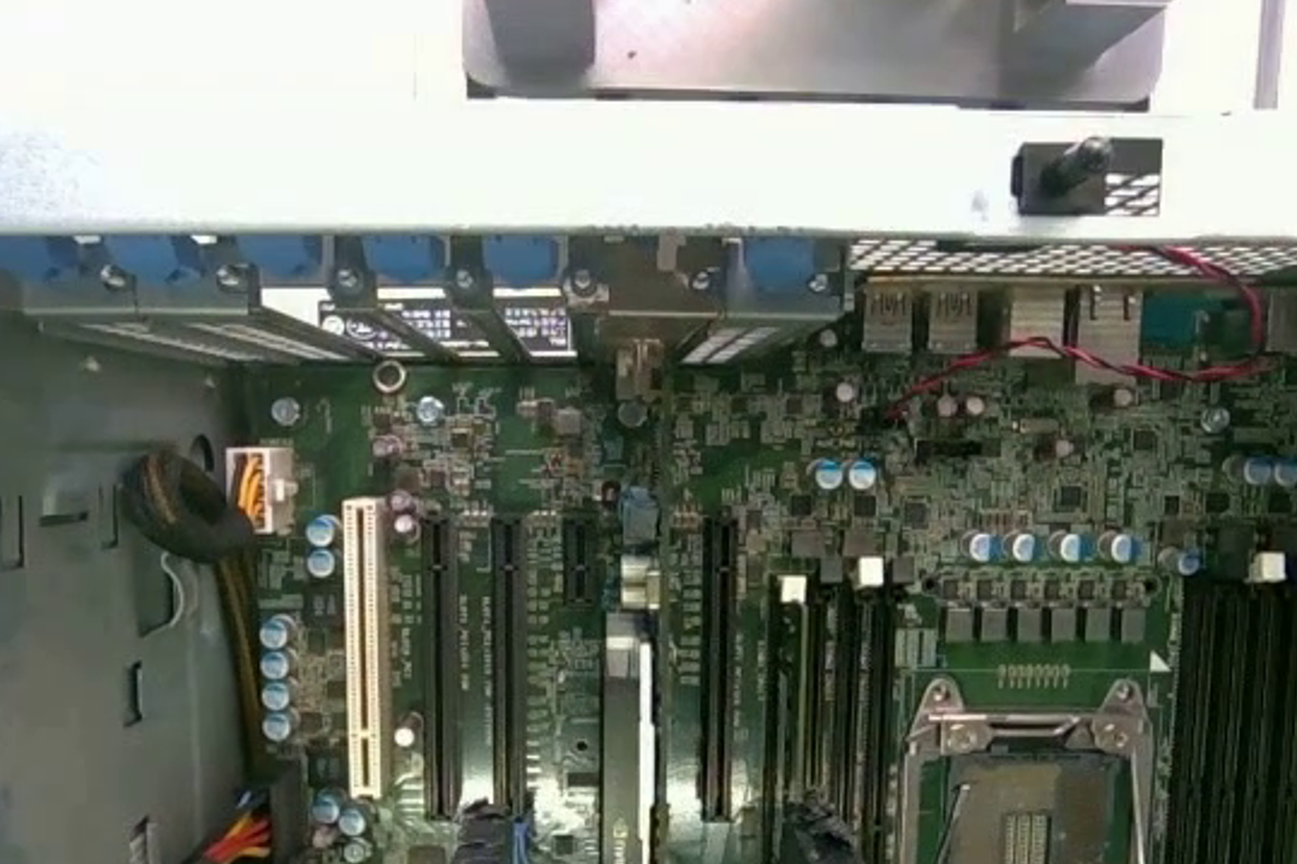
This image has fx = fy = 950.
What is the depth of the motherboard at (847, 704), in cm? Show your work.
True size ≈ 27.4 cm
Opposite edges: (279, 753), (1188, 676)
Apparent size = sqrt((1188 - 279)^2 + (753 - 676)^2) = 912 px
Distance = focal length * true size / apparent size = 950 * 27.4 / 912 = 28.5 cm
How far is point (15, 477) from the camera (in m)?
0.176
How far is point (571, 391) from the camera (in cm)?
27.3
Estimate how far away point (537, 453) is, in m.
0.275
